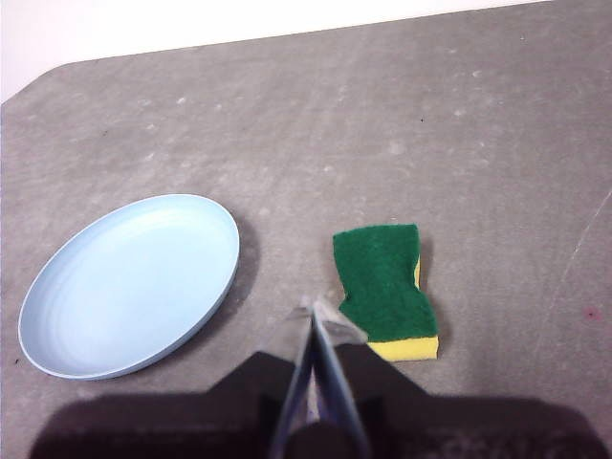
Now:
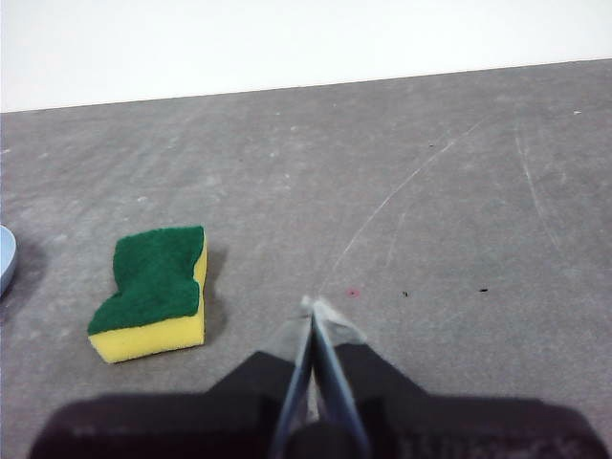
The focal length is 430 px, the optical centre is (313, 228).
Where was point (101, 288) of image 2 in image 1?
[317, 274]
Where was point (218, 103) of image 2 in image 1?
[379, 36]
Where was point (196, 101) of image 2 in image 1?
[353, 34]
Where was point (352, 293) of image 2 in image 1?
[590, 314]
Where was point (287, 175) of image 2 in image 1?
[482, 144]
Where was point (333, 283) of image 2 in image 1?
[565, 298]
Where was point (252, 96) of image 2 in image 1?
[416, 24]
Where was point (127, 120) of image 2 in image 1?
[287, 61]
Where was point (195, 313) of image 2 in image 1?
[434, 334]
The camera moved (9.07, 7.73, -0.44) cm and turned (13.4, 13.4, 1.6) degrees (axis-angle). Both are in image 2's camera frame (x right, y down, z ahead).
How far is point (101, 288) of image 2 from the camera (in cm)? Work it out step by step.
Match in image 1: (317, 274)
Lens distortion: small
With the camera's turn undone = (317, 274) rotated by (-13.4, -13.4, -1.6) degrees = (215, 385)
Disparity in x = 215 − 101 = 114 px
Pixels from centre = 215 − 313 = -98 px
Depth = (focal length × move right − pixels from centre × move ahead) / disparity = (430 × 9.07 − (-98) × (-0.44)) / 114 = (3900.1 − 43.12) / 114 = 3856.98 / 114 = 33.8 cm
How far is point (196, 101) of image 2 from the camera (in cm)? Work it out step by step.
Match in image 1: (353, 34)
Lens distortion: small
With the camera's turn undone = (353, 34) rotated by (-13.4, -13.4, -1.6) degrees = (248, 145)
Disparity in x = 248 − 196 = 52 px
Pixels from centre = 248 − 313 = -65 px
Depth = (focal length × move right − pixels from centre × move ahead) / disparity = (430 × 9.07 − (-65) × (-0.44)) / 52 = (3900.1 − 28.6) / 52 = 3871.5 / 52 = 74.5 cm
